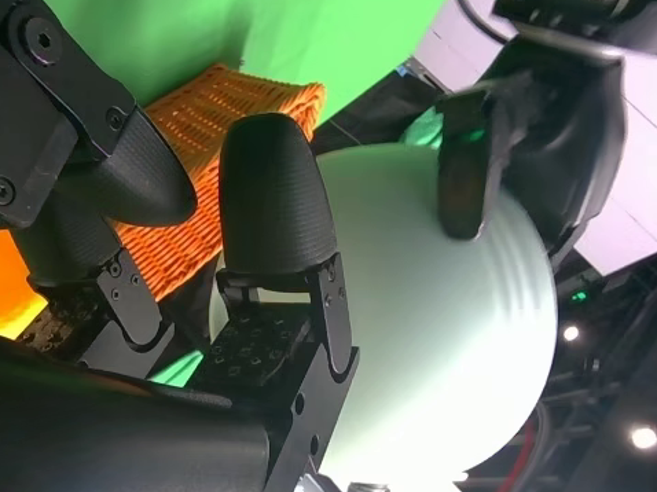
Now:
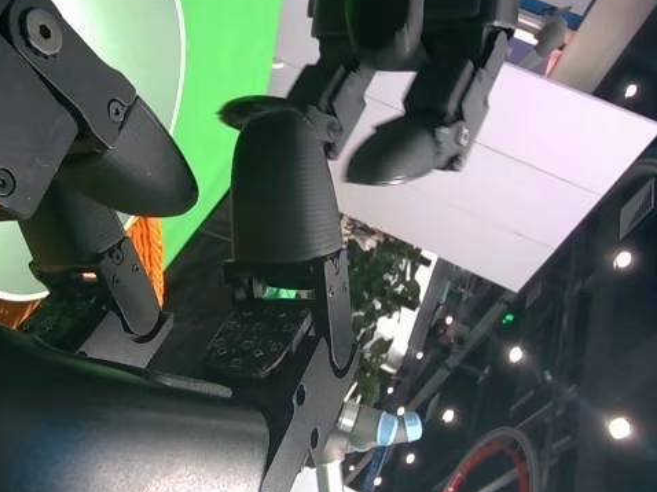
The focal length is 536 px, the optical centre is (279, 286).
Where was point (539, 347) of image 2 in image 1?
[598, 335]
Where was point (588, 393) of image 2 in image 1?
[627, 397]
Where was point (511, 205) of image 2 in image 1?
[639, 186]
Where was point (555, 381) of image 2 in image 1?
[601, 372]
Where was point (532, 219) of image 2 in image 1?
[655, 208]
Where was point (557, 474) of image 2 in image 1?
[562, 455]
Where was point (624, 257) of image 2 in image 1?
out of view
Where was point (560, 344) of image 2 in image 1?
[622, 339]
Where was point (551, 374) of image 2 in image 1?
[600, 364]
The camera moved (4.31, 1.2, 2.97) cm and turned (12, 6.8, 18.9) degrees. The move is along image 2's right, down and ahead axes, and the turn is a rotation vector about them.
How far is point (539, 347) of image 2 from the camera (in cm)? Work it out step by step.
Match in image 1: (598, 335)
Lens distortion: small
Corrected for the turn = (598, 335) rotated by (-12, -6.8, -18.9) degrees = (540, 350)
Parallax in y = 350 - 347 = 3 px, too small to triangulate
Depth by eye ≈ 509.1 cm
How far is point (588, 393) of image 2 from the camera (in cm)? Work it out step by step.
Match in image 1: (627, 397)
Lens distortion: small
Corrected for the turn = (627, 397) rotated by (-12, -6.8, -18.9) degrees = (590, 397)
Parallax in y = 397 - 393 = 4 px, too small to triangulate
Depth by eye ≈ 403.0 cm
